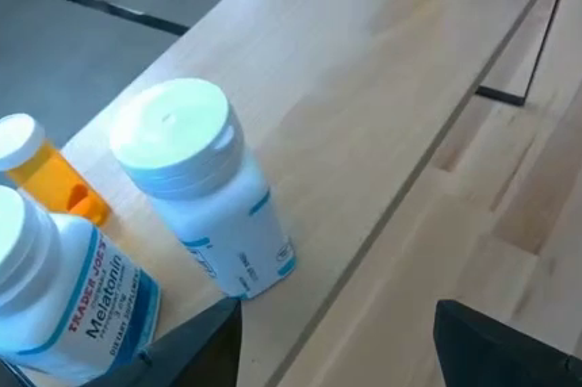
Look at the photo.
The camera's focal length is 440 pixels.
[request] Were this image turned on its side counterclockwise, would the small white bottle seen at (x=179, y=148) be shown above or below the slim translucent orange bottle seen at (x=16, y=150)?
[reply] above
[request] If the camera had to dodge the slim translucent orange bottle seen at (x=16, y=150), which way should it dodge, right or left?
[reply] right
